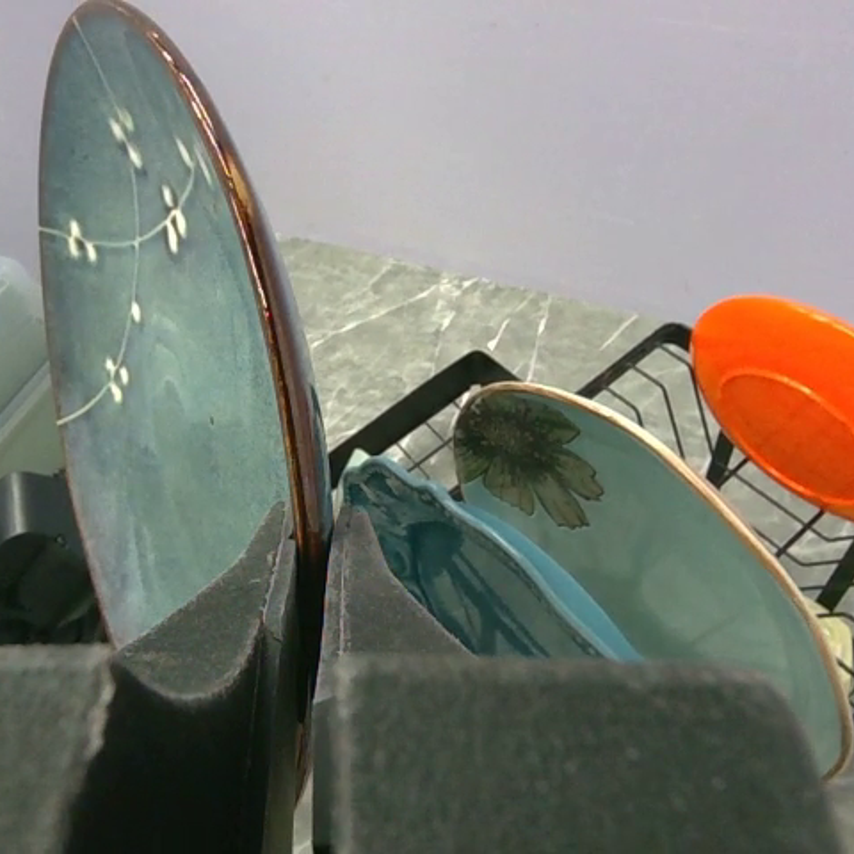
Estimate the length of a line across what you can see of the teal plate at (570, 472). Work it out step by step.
True size ≈ 17.7 cm
Edges: (473, 396), (851, 719)
Size in pixels = √((851 - 473)² + (719 - 396)²) = 497 px
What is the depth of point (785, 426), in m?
0.381
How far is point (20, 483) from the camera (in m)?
0.339
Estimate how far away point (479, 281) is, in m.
0.872
